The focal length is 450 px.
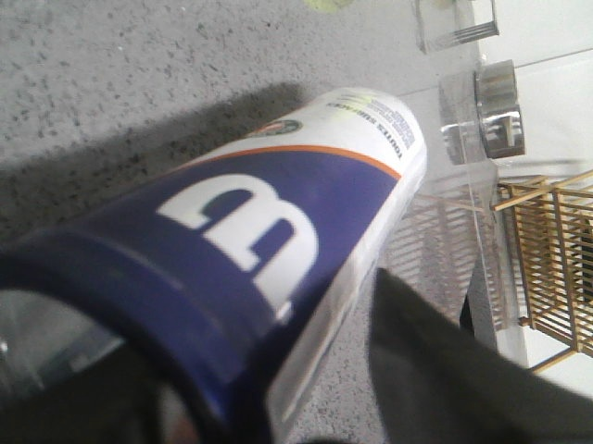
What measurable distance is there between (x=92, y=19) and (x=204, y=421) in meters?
0.134

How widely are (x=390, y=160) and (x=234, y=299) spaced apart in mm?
102

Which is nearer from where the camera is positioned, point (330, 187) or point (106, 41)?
point (330, 187)

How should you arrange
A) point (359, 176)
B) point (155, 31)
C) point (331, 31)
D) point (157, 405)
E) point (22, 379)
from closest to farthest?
point (157, 405), point (22, 379), point (359, 176), point (155, 31), point (331, 31)

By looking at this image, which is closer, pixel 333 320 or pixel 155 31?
pixel 333 320

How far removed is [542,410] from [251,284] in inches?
2.06

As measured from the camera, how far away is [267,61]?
24.8 cm

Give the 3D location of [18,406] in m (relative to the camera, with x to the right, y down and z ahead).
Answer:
(-0.040, 0.030, 0.066)

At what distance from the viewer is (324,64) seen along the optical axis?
12.47 inches

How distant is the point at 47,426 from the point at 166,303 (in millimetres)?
23

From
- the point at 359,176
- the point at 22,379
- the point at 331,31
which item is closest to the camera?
the point at 22,379

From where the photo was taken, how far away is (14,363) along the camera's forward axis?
109 mm

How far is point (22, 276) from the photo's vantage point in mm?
78

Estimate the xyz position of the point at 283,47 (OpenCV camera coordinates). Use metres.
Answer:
(-0.008, -0.090, 0.267)

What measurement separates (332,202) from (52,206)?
80 millimetres

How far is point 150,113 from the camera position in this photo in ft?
0.554

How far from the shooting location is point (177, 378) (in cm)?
7.4

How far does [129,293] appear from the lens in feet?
0.249

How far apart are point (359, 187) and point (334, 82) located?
20.4cm

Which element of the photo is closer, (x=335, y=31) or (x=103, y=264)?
(x=103, y=264)

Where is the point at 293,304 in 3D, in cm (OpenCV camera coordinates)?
(-0.1, 2.2, 9.7)

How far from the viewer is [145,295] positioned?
7.6 centimetres

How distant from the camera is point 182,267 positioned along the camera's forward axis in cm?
8.3
